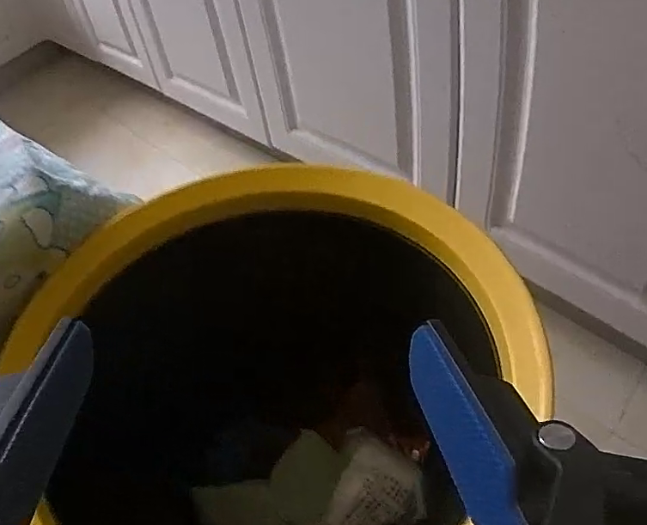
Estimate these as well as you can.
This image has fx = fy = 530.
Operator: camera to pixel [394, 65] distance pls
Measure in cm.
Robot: 63.4
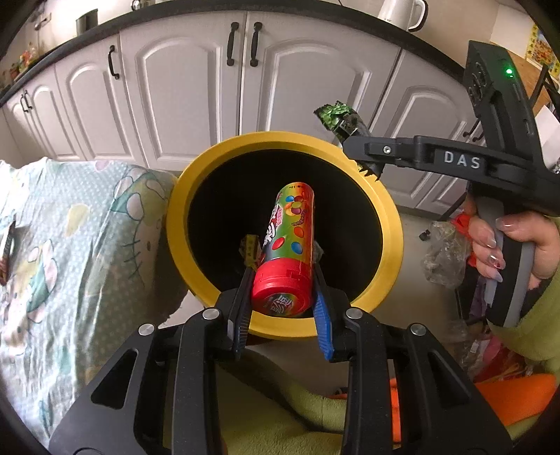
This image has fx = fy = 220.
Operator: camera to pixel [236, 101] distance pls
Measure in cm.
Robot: 53.9
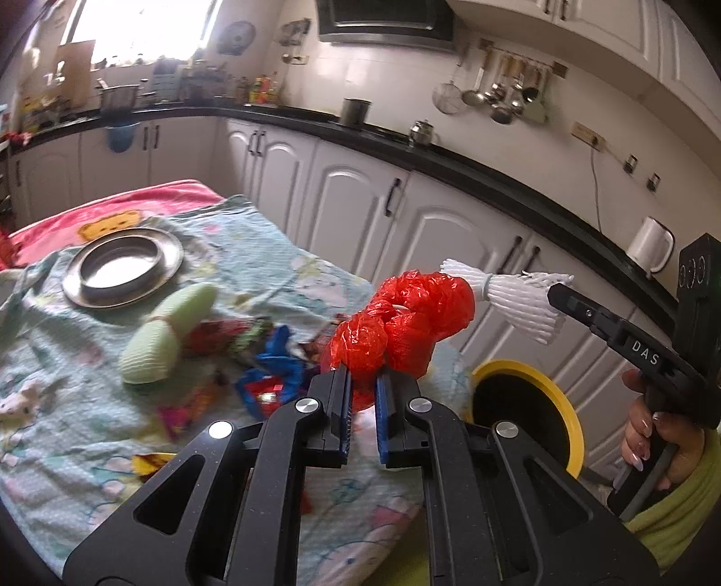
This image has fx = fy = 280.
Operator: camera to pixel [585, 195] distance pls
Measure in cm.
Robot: 85.6
